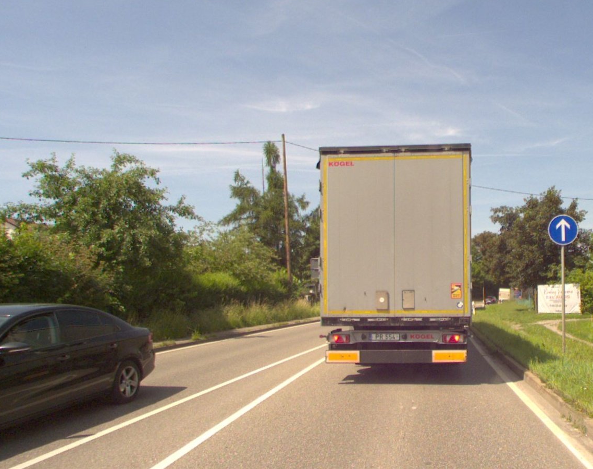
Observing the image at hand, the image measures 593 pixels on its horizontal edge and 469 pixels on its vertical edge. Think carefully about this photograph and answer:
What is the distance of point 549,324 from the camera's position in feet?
74.0

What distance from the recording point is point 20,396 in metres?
6.12

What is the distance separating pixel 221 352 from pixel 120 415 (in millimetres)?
7229

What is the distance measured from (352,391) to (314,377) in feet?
5.04

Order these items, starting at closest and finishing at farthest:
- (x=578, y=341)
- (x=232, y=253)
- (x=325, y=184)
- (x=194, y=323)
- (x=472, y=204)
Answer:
(x=472, y=204)
(x=325, y=184)
(x=578, y=341)
(x=194, y=323)
(x=232, y=253)

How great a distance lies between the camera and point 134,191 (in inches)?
753

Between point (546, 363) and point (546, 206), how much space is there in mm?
28539

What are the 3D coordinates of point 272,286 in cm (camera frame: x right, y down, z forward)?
(-117, 315, 3131)

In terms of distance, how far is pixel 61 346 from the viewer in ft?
22.1

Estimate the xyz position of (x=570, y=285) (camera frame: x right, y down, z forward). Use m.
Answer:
(16.33, 2.88, 27.38)

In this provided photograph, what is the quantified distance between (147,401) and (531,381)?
589 cm

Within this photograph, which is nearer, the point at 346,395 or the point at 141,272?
the point at 346,395

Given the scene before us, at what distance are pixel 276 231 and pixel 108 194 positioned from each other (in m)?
26.9

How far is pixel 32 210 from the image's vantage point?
61.8ft

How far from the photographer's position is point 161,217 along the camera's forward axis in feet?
60.6

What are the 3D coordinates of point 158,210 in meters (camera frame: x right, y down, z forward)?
(-4.43, -0.71, 18.80)

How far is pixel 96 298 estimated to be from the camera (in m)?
15.6

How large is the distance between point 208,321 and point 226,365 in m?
9.55

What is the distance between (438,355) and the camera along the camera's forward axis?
8.05m

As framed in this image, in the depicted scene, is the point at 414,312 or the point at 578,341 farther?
the point at 578,341

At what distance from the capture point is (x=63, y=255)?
1546 cm

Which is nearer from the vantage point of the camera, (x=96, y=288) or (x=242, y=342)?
(x=96, y=288)

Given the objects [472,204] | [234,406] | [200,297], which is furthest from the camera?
[200,297]
